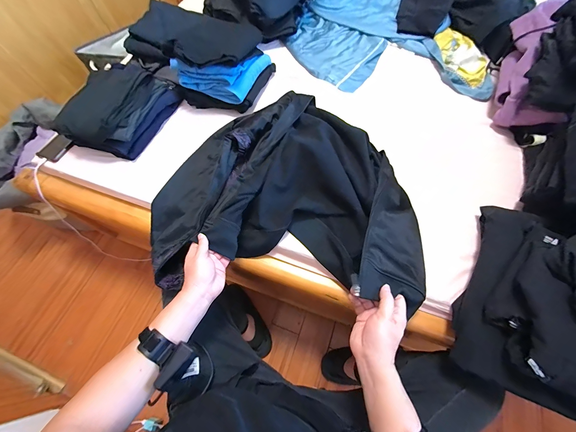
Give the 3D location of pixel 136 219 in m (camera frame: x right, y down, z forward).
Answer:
(-0.424, 0.008, 0.699)

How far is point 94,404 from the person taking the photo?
1.129ft

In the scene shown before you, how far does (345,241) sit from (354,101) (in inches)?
18.80

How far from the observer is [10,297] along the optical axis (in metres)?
1.091

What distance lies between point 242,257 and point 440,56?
2.948ft

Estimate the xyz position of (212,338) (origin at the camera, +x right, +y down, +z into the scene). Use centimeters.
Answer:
(-16.7, 27.2, 55.6)

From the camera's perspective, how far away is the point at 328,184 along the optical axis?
1.912ft

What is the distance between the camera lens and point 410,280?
488mm

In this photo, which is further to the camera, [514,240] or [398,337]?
[514,240]

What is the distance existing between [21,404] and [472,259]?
1.379 meters

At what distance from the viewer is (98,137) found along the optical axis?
63.6cm

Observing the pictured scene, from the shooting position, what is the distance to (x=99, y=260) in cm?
114.8

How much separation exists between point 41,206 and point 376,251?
1239 millimetres

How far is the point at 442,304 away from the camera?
0.510 metres

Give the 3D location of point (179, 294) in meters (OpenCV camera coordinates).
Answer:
(-0.196, 0.143, 0.451)

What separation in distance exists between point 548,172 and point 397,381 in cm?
52.0

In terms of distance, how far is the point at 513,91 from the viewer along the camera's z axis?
0.659 meters

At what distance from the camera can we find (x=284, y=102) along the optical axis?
70.2 cm

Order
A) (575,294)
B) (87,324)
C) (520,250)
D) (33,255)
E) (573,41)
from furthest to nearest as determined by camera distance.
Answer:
(33,255) > (87,324) > (573,41) > (520,250) > (575,294)

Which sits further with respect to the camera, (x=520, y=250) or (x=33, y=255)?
(x=33, y=255)

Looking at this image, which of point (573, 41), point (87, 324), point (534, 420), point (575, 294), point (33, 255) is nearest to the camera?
point (575, 294)

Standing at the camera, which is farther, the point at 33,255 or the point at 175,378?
the point at 33,255

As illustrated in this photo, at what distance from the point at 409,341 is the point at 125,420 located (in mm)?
800
